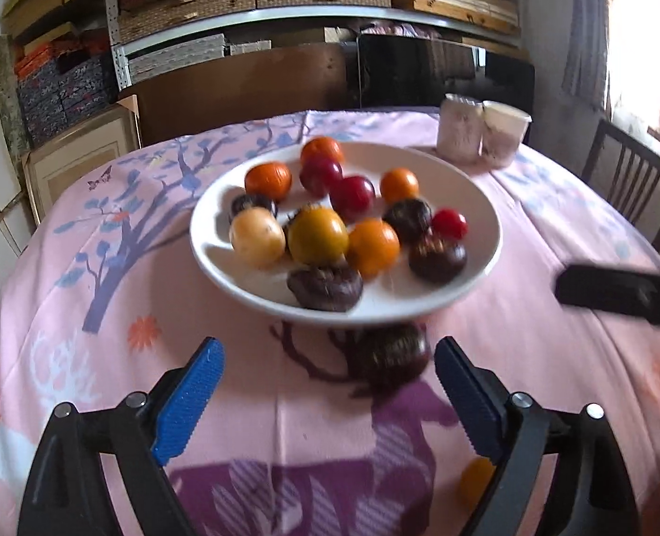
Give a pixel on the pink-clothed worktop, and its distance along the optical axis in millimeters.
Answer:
(545, 378), 141 millimeters

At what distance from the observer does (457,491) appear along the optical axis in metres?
0.104

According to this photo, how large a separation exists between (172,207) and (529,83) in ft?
5.274

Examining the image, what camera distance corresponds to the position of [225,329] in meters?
0.180

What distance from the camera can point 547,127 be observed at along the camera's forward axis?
3.493 ft

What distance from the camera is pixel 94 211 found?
0.307 metres

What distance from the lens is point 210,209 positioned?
233 millimetres

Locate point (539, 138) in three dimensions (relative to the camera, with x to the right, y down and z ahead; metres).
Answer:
(1.126, -0.692, 1.143)

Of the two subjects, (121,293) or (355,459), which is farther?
(121,293)

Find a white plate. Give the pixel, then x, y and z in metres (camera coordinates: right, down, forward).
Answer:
(475, 255), at (0.106, -0.009, 0.195)

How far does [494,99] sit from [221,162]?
131.0cm

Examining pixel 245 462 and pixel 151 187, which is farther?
pixel 151 187

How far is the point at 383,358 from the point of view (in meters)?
0.142

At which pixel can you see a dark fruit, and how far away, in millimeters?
(392,354), 143 millimeters

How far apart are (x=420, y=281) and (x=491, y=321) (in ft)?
0.197

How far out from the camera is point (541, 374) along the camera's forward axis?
0.144 meters

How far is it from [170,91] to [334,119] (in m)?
0.792

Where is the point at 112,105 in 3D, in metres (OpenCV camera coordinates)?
(-0.845, -0.627, 0.754)

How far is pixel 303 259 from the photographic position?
0.568 ft

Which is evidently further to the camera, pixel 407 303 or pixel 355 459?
pixel 407 303
